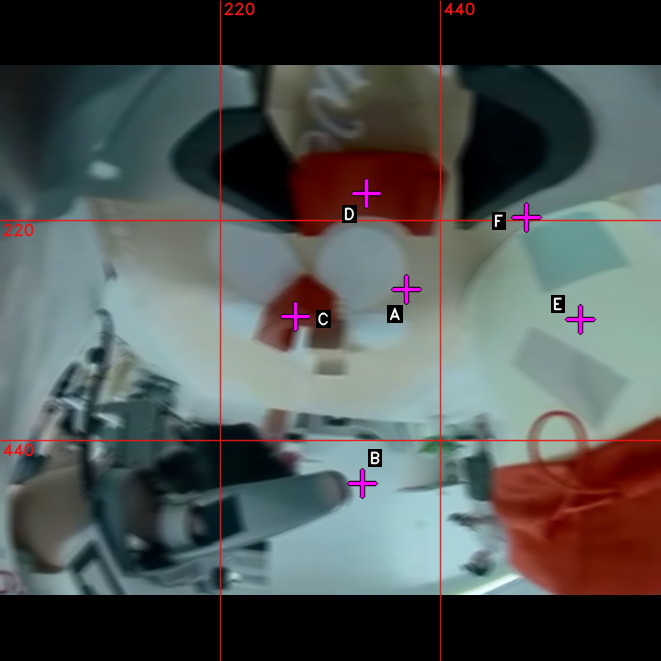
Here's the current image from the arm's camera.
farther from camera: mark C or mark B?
Mark B.

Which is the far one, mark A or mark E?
Mark A.

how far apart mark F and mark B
~3.265 meters.

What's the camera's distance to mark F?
~0.094 meters.

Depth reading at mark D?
~0.090 meters.

